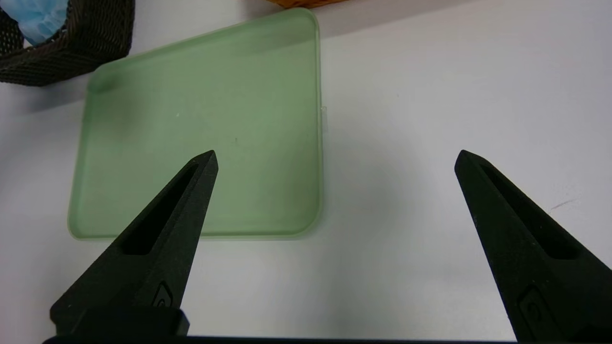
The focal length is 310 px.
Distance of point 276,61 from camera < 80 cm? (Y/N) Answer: Y
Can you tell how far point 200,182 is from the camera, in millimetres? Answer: 99 mm
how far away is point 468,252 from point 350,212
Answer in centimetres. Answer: 10.8 cm
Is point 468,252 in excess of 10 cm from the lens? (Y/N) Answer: Y
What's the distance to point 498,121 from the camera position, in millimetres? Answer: 275 mm
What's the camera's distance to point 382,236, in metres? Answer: 0.289 m
